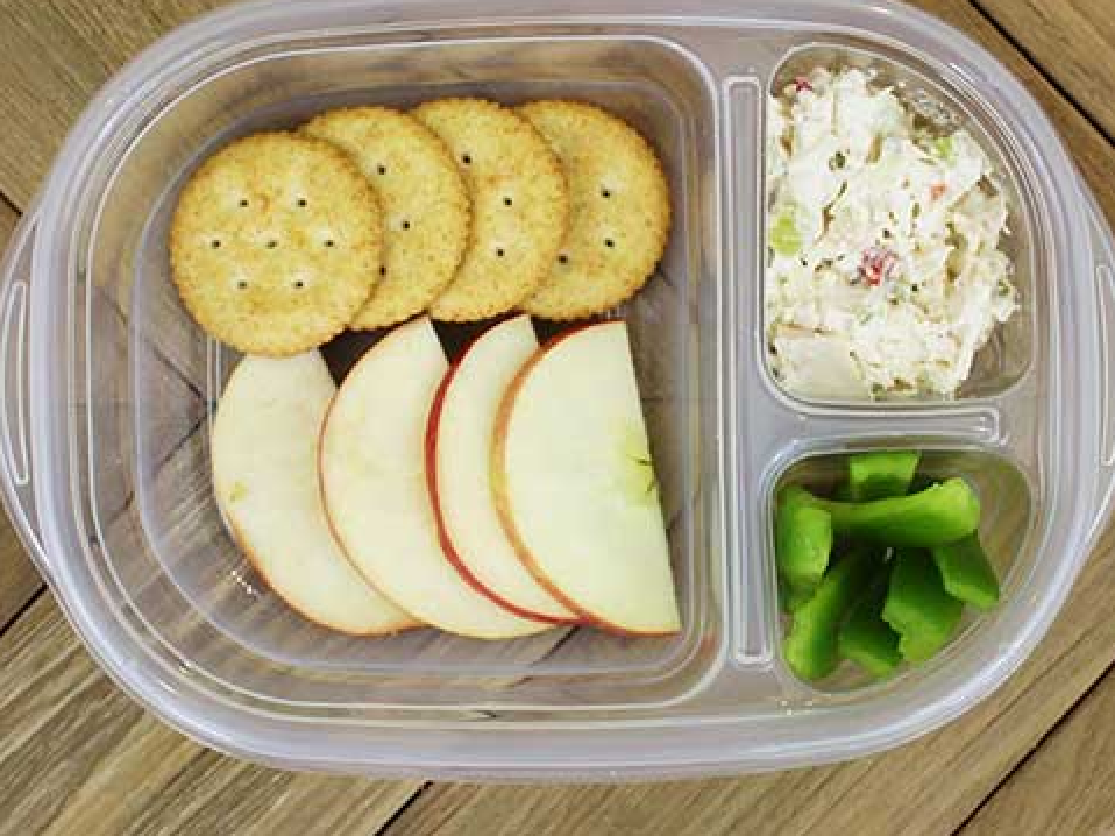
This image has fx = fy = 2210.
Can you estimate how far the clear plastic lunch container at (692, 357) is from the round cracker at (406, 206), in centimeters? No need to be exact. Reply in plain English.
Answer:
The round cracker at (406, 206) and the clear plastic lunch container at (692, 357) are 7 centimeters apart.
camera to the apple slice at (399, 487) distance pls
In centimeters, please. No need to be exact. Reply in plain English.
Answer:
The distance between the lens and the apple slice at (399, 487) is 49 centimeters.
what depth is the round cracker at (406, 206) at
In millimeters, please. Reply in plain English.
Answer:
The estimated depth of the round cracker at (406, 206) from the camera is 486 millimeters.
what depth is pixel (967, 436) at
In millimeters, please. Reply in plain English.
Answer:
From the lens, pixel (967, 436) is about 482 millimeters away.
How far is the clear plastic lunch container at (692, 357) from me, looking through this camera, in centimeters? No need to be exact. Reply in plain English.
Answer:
The range from the camera to the clear plastic lunch container at (692, 357) is 50 centimeters.
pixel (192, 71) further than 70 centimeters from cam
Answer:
no
